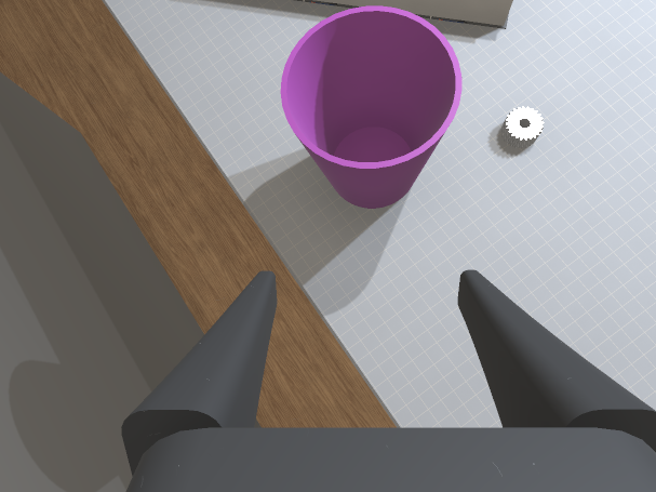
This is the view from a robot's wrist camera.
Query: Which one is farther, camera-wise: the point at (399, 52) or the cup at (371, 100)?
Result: That's the cup at (371, 100).
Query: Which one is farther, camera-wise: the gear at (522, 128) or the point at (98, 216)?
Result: That's the point at (98, 216).
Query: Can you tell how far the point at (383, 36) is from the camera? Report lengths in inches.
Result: Estimated at 10.1 inches.
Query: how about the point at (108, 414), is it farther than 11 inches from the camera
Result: yes
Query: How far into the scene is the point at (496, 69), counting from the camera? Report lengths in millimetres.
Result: It's about 341 millimetres away.
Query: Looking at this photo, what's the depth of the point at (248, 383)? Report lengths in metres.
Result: 0.114 metres.
